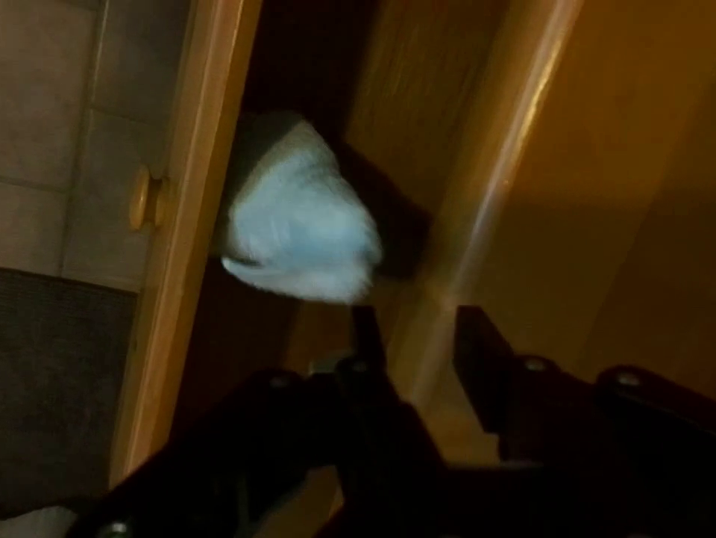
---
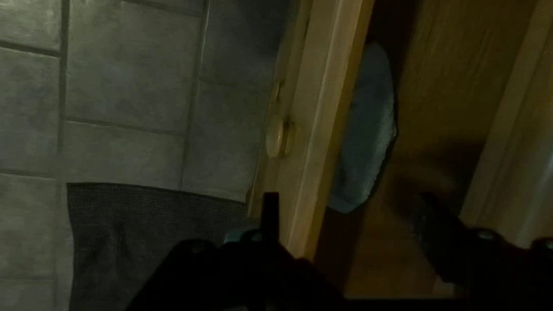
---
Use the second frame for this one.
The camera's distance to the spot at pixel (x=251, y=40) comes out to one hundred one centimetres.
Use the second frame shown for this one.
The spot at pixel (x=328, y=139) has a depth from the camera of thirty centimetres.
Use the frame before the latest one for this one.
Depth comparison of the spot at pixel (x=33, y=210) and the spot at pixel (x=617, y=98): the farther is the spot at pixel (x=33, y=210).
